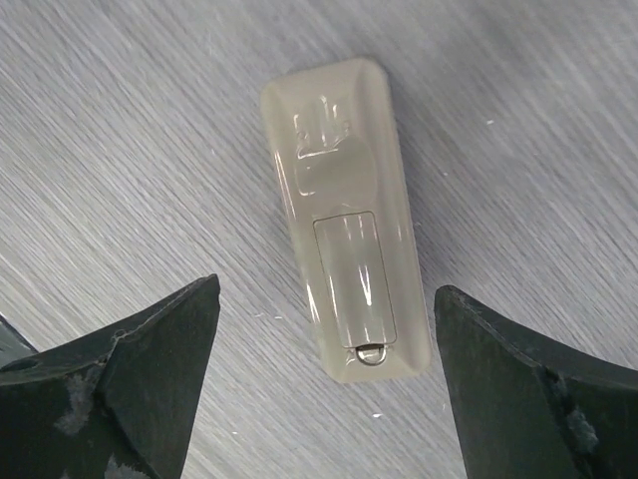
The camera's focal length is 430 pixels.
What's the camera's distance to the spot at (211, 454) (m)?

0.240 meters

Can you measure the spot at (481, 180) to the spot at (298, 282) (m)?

0.092 meters

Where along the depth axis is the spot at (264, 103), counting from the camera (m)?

0.164 meters

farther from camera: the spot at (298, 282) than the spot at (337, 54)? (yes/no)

yes

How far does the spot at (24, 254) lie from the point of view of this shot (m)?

0.223 meters

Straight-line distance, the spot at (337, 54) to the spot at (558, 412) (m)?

0.147 meters

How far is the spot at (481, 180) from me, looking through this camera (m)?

0.173 meters

